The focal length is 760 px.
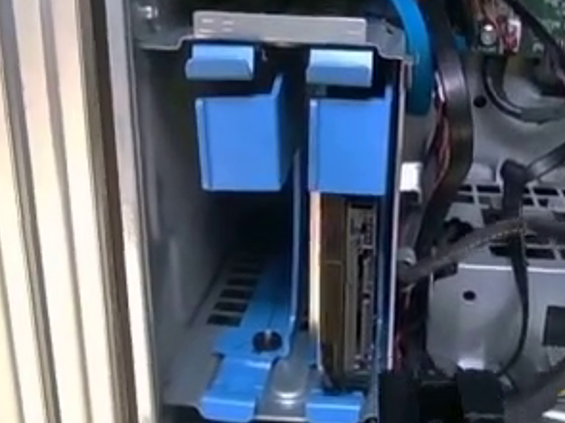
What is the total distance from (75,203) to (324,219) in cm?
21.5

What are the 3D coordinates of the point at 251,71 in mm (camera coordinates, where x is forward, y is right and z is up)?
(193, -7, 36)

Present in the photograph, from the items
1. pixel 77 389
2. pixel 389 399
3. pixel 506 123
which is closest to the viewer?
pixel 389 399

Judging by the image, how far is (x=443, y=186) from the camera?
24.9 cm

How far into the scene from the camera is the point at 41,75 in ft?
1.22

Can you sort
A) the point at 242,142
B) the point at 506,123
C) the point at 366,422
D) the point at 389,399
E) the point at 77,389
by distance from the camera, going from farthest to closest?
1. the point at 77,389
2. the point at 506,123
3. the point at 366,422
4. the point at 242,142
5. the point at 389,399

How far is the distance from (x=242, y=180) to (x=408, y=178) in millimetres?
73

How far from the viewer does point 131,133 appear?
19.3 cm

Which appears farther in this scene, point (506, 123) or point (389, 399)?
point (506, 123)

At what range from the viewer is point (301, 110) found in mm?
225

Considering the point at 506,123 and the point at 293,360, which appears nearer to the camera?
the point at 293,360

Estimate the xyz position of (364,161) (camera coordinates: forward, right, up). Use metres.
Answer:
(0.200, 0.022, 0.013)

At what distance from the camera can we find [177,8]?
21.4 centimetres

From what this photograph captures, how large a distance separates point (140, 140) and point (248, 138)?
0.101 feet

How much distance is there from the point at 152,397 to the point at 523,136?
20.1 cm

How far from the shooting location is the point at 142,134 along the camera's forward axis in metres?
0.21

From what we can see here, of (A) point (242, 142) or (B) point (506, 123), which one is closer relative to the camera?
(A) point (242, 142)

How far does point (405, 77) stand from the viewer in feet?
0.65

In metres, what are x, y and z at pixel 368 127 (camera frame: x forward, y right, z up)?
(0.196, 0.023, 0.022)

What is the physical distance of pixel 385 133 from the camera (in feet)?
0.64

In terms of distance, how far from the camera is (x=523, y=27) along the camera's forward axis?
30.7cm

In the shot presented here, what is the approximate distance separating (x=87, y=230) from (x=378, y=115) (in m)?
0.24

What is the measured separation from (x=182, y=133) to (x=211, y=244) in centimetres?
6.0
